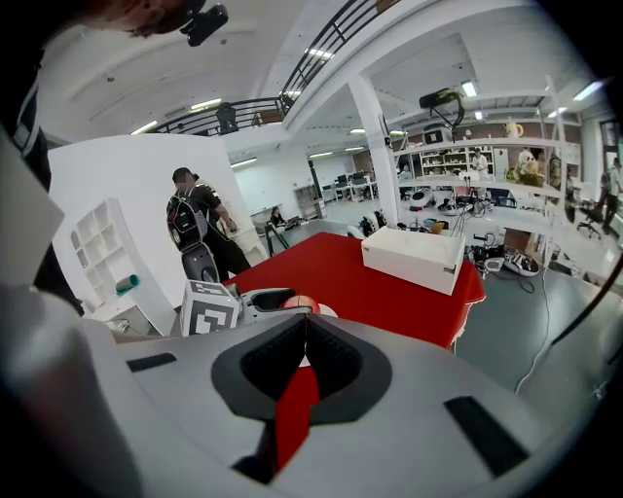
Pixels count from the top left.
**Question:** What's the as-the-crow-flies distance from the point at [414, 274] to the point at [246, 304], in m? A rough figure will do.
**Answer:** The distance of the point at [414, 274] from the point at [246, 304] is about 0.4 m.

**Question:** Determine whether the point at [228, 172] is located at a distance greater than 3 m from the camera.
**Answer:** nope

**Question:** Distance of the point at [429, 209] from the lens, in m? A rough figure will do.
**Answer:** Relative to the camera, the point at [429, 209] sits at a depth of 1.6 m.

